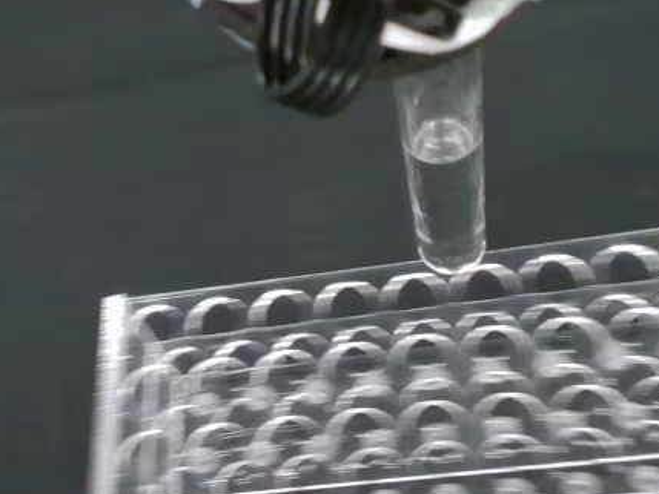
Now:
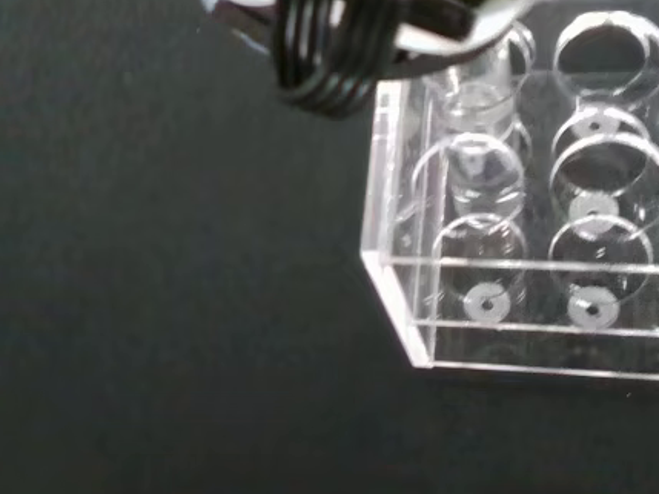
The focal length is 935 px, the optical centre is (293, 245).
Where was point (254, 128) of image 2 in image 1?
[58, 422]
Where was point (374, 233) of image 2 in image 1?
[97, 487]
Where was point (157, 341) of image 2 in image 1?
out of view
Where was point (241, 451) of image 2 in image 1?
out of view
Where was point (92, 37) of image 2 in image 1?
out of view
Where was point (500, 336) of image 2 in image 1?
out of view
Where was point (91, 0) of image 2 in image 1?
out of view
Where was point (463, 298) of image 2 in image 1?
out of view
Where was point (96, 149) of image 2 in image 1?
out of view
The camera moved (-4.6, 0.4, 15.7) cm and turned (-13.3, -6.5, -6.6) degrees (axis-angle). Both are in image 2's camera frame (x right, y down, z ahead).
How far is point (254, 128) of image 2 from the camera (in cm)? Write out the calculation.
Same point in image 1: (58, 422)
Lens distortion: small
Corrected for the turn = (58, 422) rotated by (13.3, 6.5, 6.6) degrees = (165, 181)
Disparity in x = 165 - 254 = -89 px
Pixels from centre = 165 - 293 = -128 px
Depth = (focal length × move right - pixels from centre × move ahead) / disparity = (935 × (-4.6) - (-128) × 15.7) / (-89) = (-4301 - (-2009.6)) / (-89) = -2291.4 / (-89) = 25.7 cm
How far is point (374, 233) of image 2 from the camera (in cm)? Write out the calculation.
Same point in image 1: (97, 487)
Lens distortion: small
Corrected for the turn = (97, 487) rotated by (13.3, 6.5, 6.6) degrees = (197, 246)
Disparity in x = 197 - 374 = -177 px
Pixels from centre = 197 - 293 = -96 px
Depth = (focal length × move right - pixels from centre × move ahead) / disparity = (935 × (-4.6) - (-96) × 15.7) / (-177) = (-4301 - (-1507.2)) / (-177) = -2793.8 / (-177) = 15.8 cm
